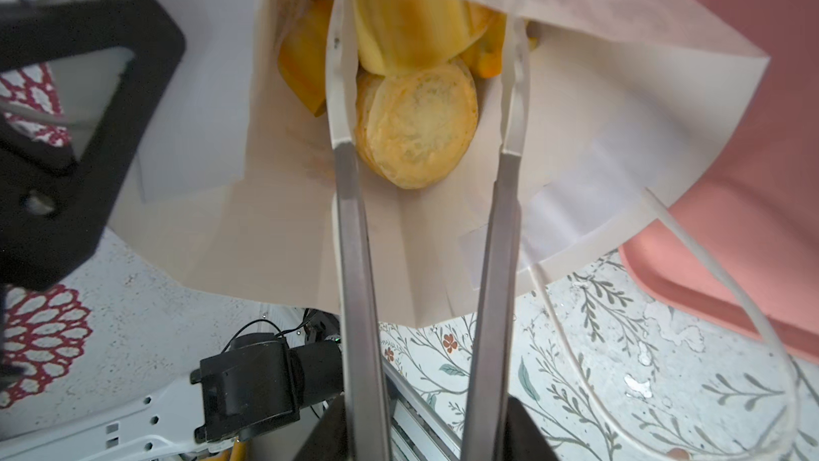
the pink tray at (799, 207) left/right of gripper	Right
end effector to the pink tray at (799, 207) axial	0.074 m
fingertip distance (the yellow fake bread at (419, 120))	0.132 m
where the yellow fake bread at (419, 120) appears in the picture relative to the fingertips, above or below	Above
